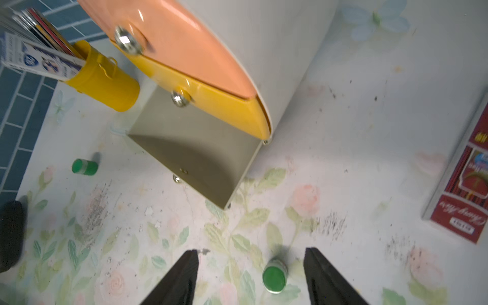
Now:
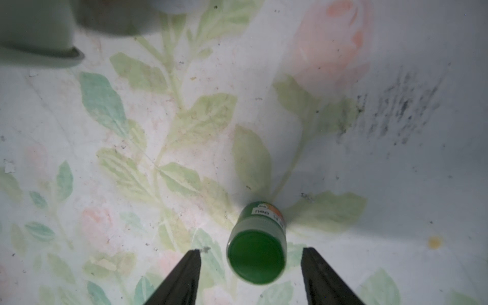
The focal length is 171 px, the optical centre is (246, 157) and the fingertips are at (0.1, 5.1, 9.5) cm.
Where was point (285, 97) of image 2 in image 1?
[289, 214]
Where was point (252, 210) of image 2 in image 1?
[273, 261]
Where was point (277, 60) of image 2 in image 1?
[286, 199]
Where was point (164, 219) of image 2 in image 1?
[228, 263]
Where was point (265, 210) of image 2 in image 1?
[279, 263]
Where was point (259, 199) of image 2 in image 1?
[276, 257]
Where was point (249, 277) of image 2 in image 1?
[271, 288]
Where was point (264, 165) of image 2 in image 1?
[279, 241]
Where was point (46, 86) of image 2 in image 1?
[191, 192]
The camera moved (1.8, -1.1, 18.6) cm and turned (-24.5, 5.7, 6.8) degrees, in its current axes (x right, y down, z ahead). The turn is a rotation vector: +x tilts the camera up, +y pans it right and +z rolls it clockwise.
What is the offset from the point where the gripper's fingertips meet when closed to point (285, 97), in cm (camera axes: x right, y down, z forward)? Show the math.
In image 1: (289, 214)
Lens distortion: small, but non-square pixels can throw off triangulation
Depth by eye ≈ 10.7 cm
Right of the camera ≈ 2.4 cm
Down from the camera ≈ -3.5 cm
From the fingertips = (right, down, depth) - fingertips = (2.4, -3.5, 10.7) - (0.1, 5.1, 9.5) = (2.3, -8.6, 1.2) cm
Between the fingers? no
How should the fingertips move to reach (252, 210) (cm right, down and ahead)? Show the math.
In image 1: (273, 261)
Lens distortion: small, but non-square pixels can throw off triangulation
Depth by eye ≈ 10.9 cm
Right of the camera ≈ 0.4 cm
Down from the camera ≈ 3.1 cm
From the fingertips = (right, down, depth) - fingertips = (0.4, 3.1, 10.9) - (0.1, 5.1, 9.5) = (0.3, -2.0, 1.4) cm
Between the fingers? no
